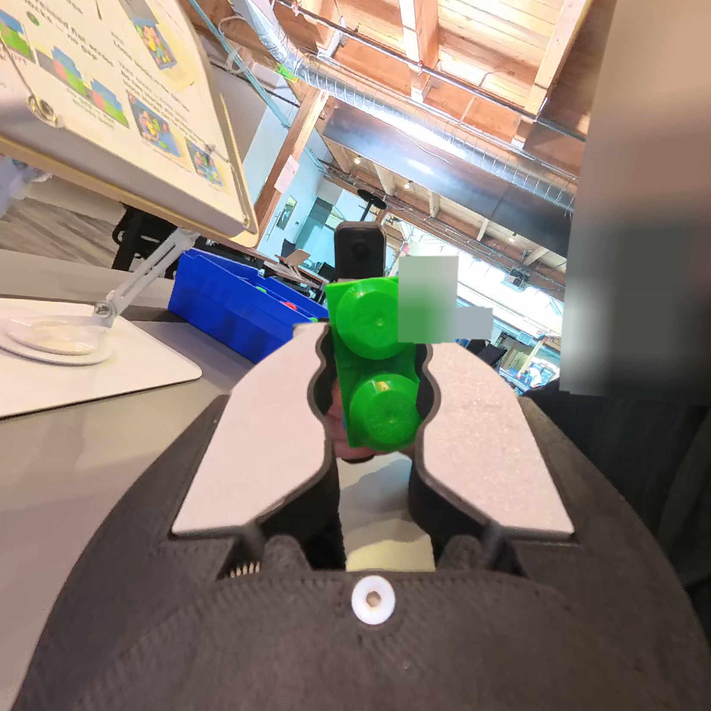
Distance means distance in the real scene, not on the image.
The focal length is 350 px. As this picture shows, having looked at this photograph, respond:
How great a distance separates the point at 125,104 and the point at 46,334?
0.200 m

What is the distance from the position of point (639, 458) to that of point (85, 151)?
1.544ft

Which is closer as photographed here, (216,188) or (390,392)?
(390,392)

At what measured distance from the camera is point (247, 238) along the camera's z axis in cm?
41.6

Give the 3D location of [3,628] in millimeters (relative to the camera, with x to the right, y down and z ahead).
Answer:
(-134, 104, 140)

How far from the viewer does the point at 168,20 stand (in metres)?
0.375

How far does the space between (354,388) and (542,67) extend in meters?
3.712

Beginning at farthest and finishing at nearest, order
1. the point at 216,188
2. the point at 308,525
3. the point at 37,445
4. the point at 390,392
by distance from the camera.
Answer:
1. the point at 216,188
2. the point at 37,445
3. the point at 390,392
4. the point at 308,525

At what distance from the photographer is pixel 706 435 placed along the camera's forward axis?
0.810 ft

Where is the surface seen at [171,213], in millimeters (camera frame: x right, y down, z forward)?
(-154, -119, 303)

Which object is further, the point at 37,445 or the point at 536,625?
the point at 37,445

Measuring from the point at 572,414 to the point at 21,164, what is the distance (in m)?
0.525

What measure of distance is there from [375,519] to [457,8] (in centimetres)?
431.7

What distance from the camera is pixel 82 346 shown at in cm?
32.6

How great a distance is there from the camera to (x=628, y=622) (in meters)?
0.047

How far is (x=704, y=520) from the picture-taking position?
22.5 centimetres

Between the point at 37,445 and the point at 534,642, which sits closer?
the point at 534,642

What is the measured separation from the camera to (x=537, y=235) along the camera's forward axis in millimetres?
4061

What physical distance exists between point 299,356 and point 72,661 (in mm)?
76

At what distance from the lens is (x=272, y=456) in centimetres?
7.6

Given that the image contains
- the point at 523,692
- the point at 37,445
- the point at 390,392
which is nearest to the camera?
the point at 523,692

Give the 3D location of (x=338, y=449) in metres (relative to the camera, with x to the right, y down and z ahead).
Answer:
(-0.013, 0.079, 0.290)

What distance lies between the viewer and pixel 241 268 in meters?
0.673
